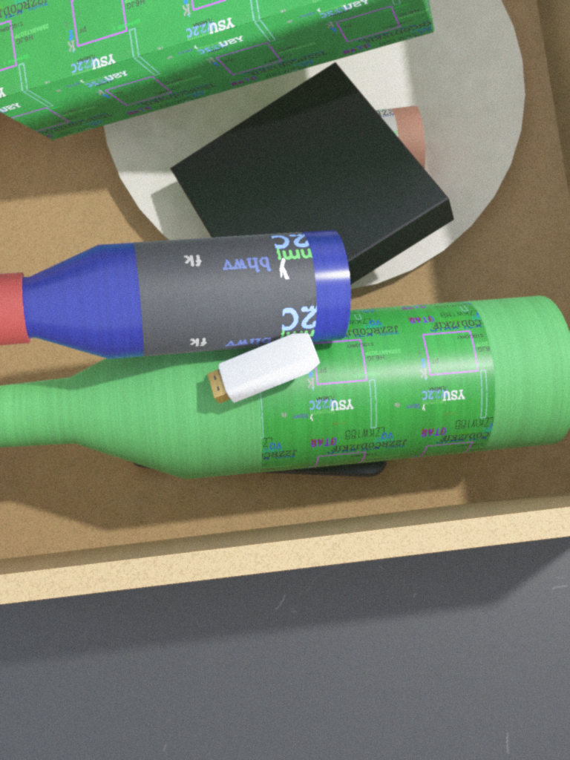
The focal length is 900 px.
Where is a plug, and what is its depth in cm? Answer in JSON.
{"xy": [263, 368], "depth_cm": 38.3}
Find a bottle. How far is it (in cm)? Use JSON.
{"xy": [183, 295], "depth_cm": 36.9}
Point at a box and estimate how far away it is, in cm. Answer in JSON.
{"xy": [317, 175], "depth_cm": 47.7}
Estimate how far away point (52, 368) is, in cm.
54.8
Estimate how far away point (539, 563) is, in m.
0.534
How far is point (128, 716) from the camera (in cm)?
52.4
